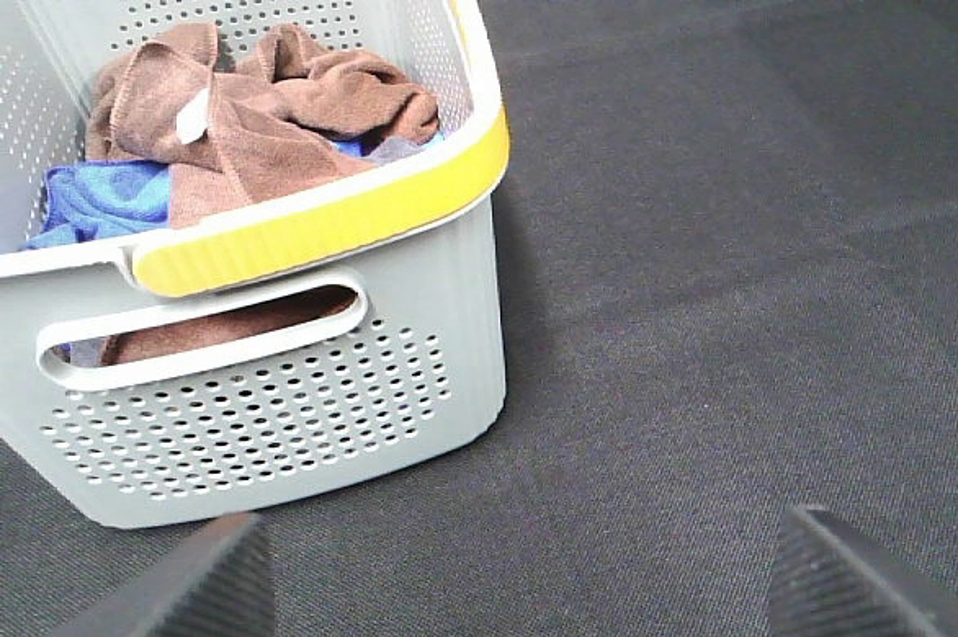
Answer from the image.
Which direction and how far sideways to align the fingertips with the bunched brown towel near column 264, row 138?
left 0.129 m
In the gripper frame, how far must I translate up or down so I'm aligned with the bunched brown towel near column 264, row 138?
up 0.029 m
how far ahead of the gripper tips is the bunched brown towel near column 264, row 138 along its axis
0.339 m
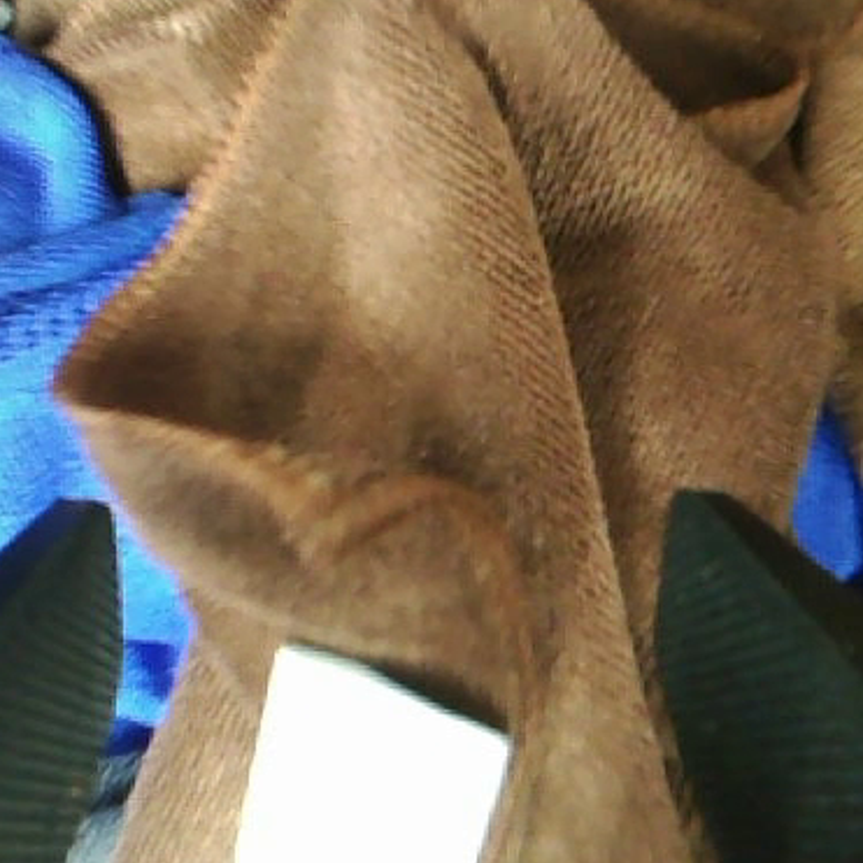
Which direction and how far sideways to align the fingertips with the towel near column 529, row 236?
right 0.019 m
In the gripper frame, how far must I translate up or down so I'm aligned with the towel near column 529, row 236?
up 0.025 m
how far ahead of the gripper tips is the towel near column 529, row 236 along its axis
0.037 m
